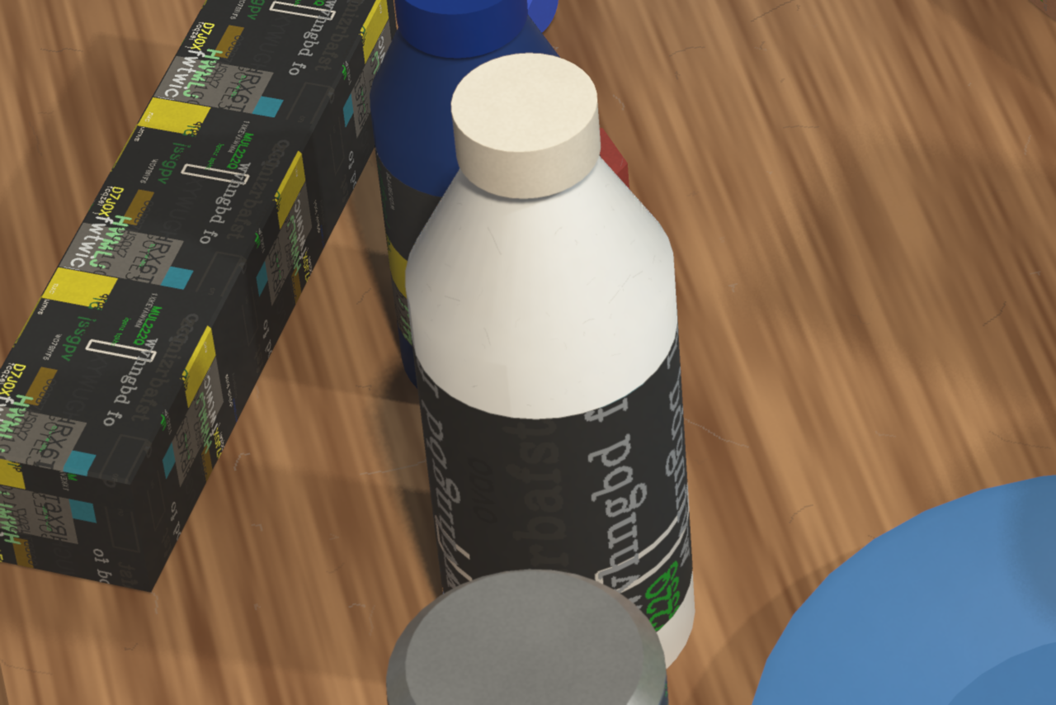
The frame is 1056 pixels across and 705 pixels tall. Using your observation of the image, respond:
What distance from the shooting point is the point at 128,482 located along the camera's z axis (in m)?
0.996

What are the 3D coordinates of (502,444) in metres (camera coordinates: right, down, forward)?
(-0.006, 0.020, 0.931)

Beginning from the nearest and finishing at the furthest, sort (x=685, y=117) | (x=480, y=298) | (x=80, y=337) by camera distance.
(x=480, y=298) < (x=80, y=337) < (x=685, y=117)

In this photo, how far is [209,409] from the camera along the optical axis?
40.89 inches

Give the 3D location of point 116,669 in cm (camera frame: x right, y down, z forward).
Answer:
(-9.5, 7.3, 100.7)

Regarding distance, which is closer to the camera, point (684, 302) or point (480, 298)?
point (480, 298)

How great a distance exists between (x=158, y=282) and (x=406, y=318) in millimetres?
60

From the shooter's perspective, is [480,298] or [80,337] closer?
[480,298]

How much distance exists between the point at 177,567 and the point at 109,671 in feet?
0.112

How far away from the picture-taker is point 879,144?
3.654 ft

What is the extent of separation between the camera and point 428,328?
92.2 cm

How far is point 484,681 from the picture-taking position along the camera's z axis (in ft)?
2.695

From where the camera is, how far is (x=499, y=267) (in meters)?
0.906

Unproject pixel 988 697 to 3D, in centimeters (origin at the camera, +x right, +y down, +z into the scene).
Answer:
(10.3, 7.7, 97.9)

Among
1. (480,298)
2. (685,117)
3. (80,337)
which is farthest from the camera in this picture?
(685,117)

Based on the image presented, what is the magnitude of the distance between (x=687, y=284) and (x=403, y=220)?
0.094 meters

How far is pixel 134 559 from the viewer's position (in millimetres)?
1015

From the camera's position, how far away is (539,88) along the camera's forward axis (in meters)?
0.900

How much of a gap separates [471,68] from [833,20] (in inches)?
7.34

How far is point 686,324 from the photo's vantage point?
1.073m

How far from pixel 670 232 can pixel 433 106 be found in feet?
0.396

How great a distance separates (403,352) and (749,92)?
12.9 centimetres

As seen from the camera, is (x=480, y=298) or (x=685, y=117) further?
(x=685, y=117)
